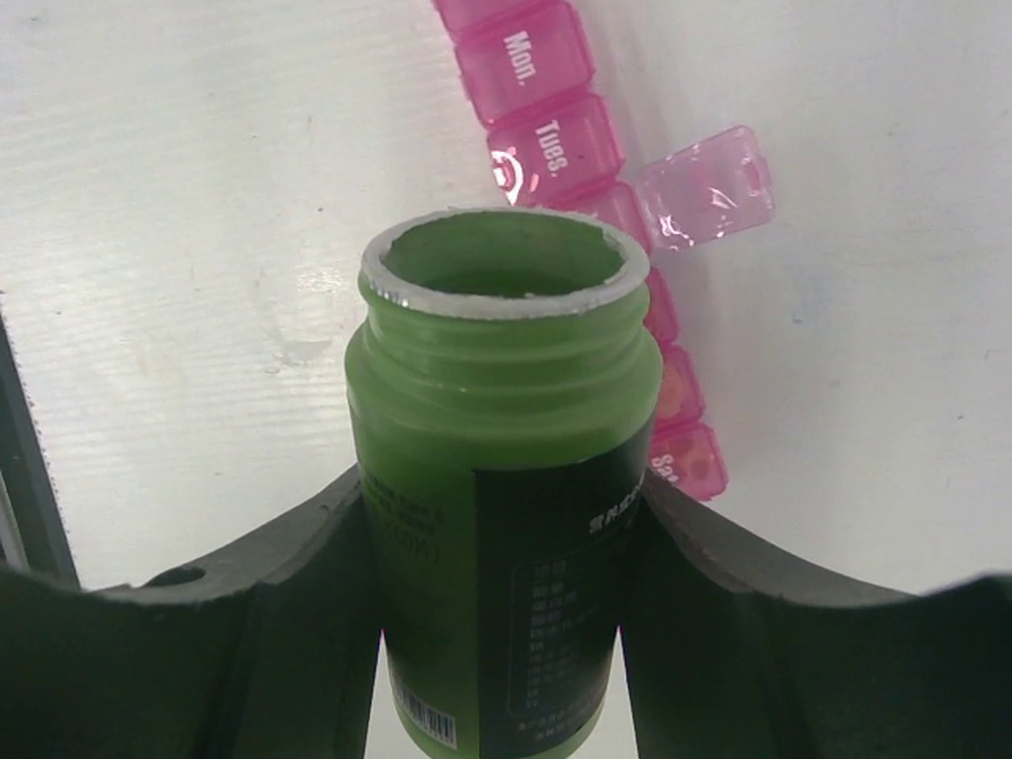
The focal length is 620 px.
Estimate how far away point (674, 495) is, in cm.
10.8
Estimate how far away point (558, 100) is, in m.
0.19
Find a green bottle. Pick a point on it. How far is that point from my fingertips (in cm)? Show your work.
Where the fingertips would meet: pixel (501, 460), depth ≈ 14.9 cm
Green bottle: pixel (503, 359), depth ≈ 7.6 cm
Ahead = object depth - fingertip depth = 7.6 - 14.9 = -7.3 cm
Right of the fingertips ≈ 0.1 cm
Down from the fingertips ≈ -2.1 cm
Straight-line distance = √(ahead² + right² + down²) = √((-7.3)² + 0.1² + (-2.1)²) = 7.6 cm
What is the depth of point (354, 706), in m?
0.10
